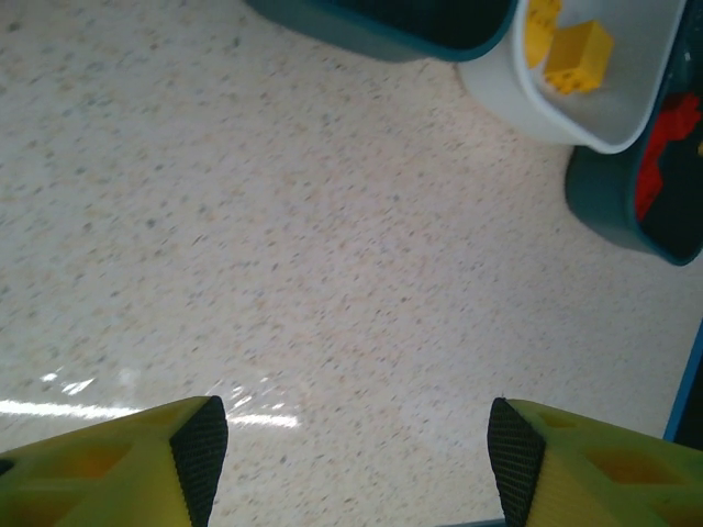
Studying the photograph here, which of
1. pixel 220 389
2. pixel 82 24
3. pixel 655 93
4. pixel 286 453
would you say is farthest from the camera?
pixel 655 93

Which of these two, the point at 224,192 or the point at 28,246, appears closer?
the point at 28,246

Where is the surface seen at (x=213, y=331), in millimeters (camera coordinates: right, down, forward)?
(-79, 39, 245)

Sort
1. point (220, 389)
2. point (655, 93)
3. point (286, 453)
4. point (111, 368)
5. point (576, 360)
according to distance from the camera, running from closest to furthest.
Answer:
point (111, 368)
point (220, 389)
point (286, 453)
point (655, 93)
point (576, 360)

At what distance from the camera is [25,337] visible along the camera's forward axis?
0.200 metres

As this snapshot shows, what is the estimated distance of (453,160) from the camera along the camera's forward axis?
315 millimetres

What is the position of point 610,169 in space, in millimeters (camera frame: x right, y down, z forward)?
(209, -76, 343)

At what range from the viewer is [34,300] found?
0.652ft

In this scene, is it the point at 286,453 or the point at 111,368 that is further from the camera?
the point at 286,453

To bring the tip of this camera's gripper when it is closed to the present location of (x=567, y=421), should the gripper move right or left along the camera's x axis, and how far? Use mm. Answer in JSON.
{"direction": "right", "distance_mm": 38}

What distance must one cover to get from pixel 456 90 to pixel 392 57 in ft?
0.271

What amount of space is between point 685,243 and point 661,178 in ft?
0.262

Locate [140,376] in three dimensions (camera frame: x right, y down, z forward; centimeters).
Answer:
(-11.4, 6.1, 22.9)

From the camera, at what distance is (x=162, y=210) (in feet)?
0.722

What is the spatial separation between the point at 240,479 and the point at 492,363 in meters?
0.230

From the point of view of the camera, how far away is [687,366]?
60.8cm

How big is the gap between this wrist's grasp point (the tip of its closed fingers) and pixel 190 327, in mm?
171

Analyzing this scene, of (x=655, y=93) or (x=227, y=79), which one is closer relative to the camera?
(x=227, y=79)

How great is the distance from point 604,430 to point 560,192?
359mm

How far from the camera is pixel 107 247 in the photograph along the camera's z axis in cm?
21.0

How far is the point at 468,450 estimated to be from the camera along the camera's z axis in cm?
38.4

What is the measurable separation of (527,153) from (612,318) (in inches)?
9.59

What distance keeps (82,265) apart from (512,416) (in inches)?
8.13

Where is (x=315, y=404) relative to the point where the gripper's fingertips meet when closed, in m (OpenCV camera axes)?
(-0.025, 0.062, 0.197)

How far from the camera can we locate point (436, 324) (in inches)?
13.22

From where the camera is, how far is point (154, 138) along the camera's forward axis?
0.697ft

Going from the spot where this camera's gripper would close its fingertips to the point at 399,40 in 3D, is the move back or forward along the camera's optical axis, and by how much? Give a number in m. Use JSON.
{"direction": "forward", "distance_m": 0.105}
